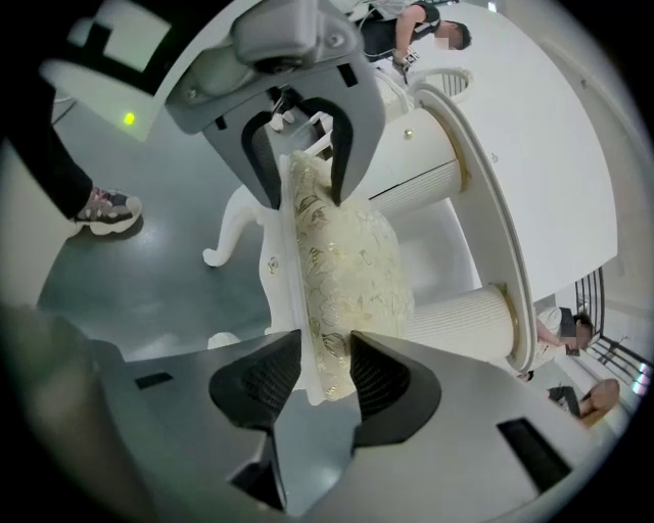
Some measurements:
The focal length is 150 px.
1. What is the distance between the camera and the seat located at (342, 255)? I need it in millimeters.
about 123 millimetres
2. I'm trying to tell which is farther from the camera, the spot at pixel (334, 347) or the spot at pixel (453, 238).
the spot at pixel (453, 238)
3. What's the length of the vector from the seat located at (342, 255) to the spot at pixel (328, 313)? I need it in millimeters.
about 46 millimetres
4. Distance of the spot at pixel (347, 301) from the lens? I need it in millimeters.
about 115 millimetres
5. depth check: the spot at pixel (328, 313) vs the spot at pixel (247, 133), which is farther
the spot at pixel (328, 313)
6. Which sits in front relative to the camera, the spot at pixel (312, 251) or the spot at pixel (425, 241)?
the spot at pixel (312, 251)
7. how far is the spot at pixel (347, 301) from the spot at pixel (453, 238) in real life
I need it in millimeters.
about 1027 millimetres
8. Find the real distance, not the image one, between the spot at pixel (334, 347) and the spot at pixel (312, 251). I need it in millimeters.
about 75 millimetres
